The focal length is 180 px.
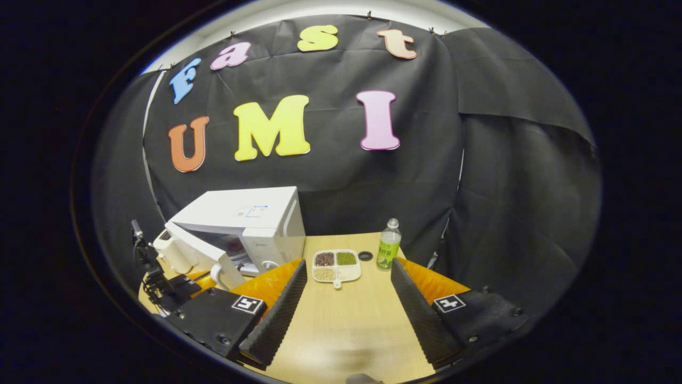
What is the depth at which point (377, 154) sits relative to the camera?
699 millimetres

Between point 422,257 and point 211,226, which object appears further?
point 422,257

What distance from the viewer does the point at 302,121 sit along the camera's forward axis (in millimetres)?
638

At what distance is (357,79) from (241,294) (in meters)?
0.821

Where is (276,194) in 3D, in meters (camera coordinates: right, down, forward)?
(-0.229, -0.006, 0.544)

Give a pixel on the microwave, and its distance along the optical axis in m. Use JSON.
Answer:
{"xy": [250, 216], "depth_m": 0.399}

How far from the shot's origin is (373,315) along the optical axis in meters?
0.340

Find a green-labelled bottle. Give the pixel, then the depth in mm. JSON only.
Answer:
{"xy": [389, 245], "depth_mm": 450}

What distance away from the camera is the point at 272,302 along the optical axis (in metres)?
0.072

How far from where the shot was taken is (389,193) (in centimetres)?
77.2

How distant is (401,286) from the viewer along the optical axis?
0.104 m

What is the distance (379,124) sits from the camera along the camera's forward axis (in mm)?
646

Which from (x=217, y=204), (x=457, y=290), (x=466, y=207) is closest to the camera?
(x=457, y=290)

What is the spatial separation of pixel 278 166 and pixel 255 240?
1.503 ft

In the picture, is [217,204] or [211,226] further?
[217,204]

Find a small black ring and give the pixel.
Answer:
(365, 256)

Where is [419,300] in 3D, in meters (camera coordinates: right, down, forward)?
(0.043, 0.067, 0.072)

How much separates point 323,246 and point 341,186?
0.989ft

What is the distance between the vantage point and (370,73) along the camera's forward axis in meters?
0.556

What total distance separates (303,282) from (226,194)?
0.612 meters
